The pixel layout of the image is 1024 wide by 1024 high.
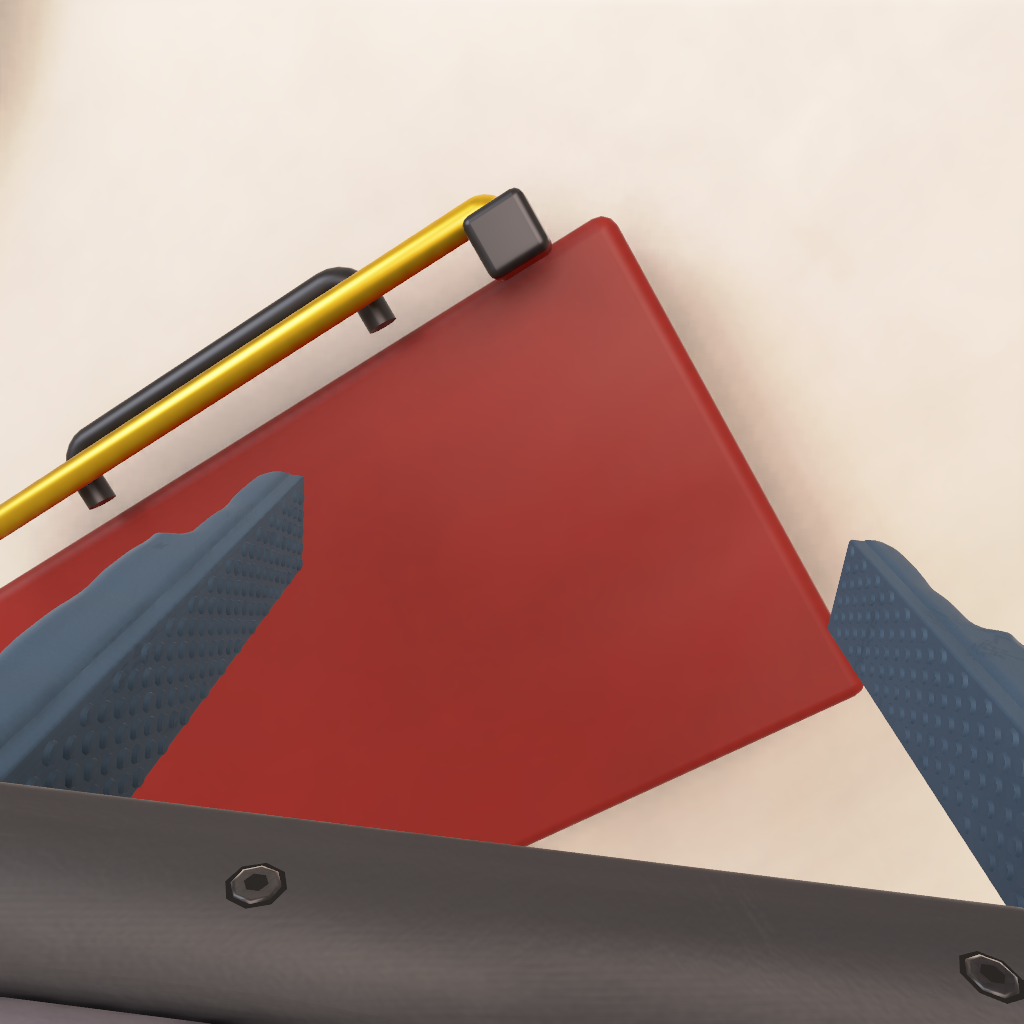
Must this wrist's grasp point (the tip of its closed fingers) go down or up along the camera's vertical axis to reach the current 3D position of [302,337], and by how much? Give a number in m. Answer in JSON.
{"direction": "up", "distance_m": 0.063}

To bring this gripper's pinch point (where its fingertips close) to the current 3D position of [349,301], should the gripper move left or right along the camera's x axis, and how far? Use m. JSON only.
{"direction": "left", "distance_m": 0.062}

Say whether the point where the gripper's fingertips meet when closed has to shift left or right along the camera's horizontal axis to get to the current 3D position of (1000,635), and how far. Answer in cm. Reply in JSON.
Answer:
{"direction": "right", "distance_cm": 7.6}

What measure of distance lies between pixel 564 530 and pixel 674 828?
17.5cm

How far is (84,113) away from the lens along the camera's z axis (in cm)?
35.7

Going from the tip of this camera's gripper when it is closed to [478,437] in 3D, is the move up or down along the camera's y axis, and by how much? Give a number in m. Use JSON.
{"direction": "up", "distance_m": 0.035}

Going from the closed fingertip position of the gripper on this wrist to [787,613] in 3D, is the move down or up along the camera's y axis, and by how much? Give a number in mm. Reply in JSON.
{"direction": "down", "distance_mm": 23}

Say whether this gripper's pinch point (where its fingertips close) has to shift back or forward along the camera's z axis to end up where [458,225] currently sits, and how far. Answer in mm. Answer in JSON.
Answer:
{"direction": "forward", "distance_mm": 41}

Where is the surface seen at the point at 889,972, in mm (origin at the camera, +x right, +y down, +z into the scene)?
(29, 36, 67)

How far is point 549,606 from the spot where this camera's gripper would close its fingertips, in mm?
89

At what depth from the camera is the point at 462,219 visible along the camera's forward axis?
248 mm

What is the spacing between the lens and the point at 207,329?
1.208ft

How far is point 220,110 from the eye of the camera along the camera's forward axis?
35.0cm

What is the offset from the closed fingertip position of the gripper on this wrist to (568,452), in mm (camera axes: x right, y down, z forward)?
(5, -29, 75)

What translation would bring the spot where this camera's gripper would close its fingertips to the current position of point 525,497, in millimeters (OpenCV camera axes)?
(-9, -15, 80)

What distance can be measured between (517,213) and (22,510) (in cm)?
18.9

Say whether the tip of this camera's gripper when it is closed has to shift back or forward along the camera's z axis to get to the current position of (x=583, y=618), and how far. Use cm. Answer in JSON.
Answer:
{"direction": "forward", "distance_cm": 8.5}

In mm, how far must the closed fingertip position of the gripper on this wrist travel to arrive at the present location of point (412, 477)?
98

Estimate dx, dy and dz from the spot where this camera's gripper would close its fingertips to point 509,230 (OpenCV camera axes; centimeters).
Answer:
(-1.4, -9.0, 3.7)
